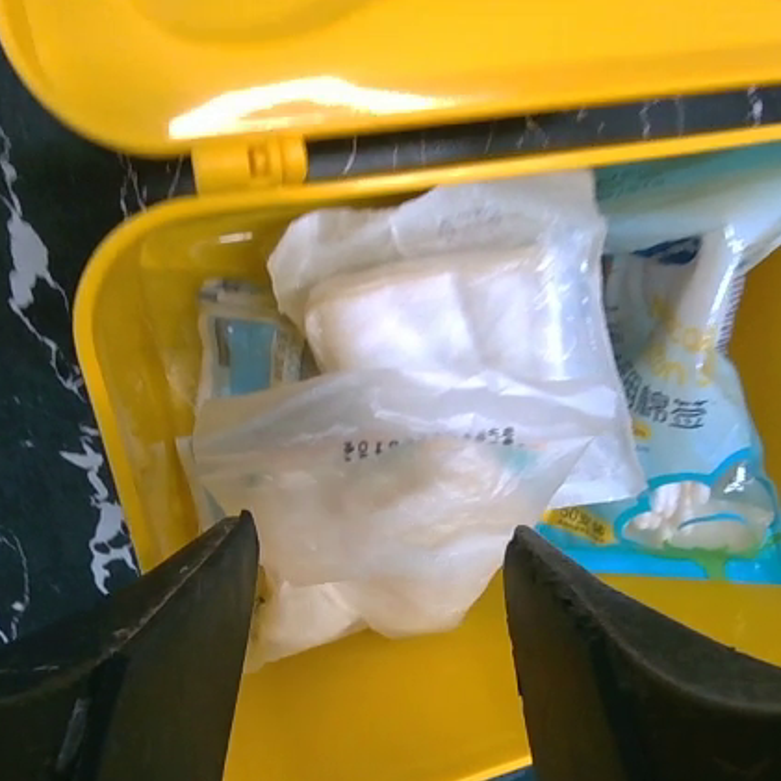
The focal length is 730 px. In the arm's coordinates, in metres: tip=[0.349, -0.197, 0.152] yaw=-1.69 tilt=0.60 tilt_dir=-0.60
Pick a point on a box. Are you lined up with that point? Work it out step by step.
Box: at (364, 728)
Going straight down, the gripper lands at: (339, 476)
Error right in the image ≈ 0.007 m
Error up in the image ≈ -0.083 m
Image right, in the arm's axes = (cos(yaw), sin(yaw)) = (cos(-1.69), sin(-1.69)) = (-0.119, -0.993)
Image up, in the arm's axes = (-sin(yaw), cos(yaw)) = (0.993, -0.119)
Move = error right * image right + error up * image up = 0.007 * (-0.119, -0.993) + (-0.083) * (0.993, -0.119) = (-0.083, 0.003) m
New position = tip + move = (0.349, -0.197) + (-0.083, 0.003) = (0.266, -0.194) m
Length of the move = sqrt((-0.083)^2 + 0.003^2) = 0.083 m
Lined up (within 0.02 m)? 0.083 >= 0.02, so no
